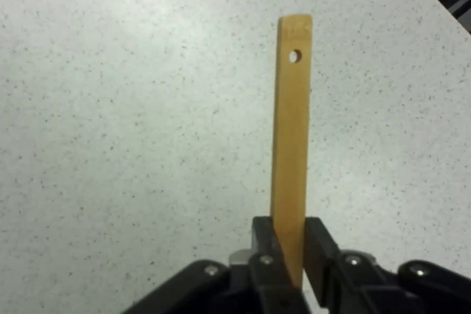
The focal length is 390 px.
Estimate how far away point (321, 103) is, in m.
0.281
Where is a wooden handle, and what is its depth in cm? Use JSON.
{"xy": [293, 62], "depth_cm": 15.8}
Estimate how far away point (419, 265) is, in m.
0.121
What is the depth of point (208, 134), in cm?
27.3
